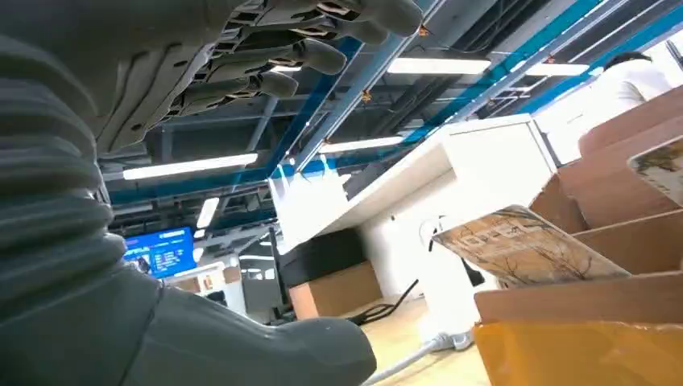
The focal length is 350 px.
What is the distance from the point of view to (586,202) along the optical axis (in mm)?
228

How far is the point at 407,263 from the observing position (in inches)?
33.52

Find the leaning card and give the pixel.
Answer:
[528, 245]

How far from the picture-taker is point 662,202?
19.2cm

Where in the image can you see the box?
(613, 314)

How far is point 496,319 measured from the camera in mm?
172

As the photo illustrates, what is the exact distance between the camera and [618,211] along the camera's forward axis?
0.212 metres

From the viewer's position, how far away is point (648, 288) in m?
0.113

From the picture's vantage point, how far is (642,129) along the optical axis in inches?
8.22

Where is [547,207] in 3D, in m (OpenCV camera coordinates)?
(0.131, 0.008, 0.226)

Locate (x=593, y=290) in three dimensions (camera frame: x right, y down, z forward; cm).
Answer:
(9.3, 3.6, 12.9)

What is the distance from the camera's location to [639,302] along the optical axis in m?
0.116

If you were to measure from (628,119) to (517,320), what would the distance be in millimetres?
159
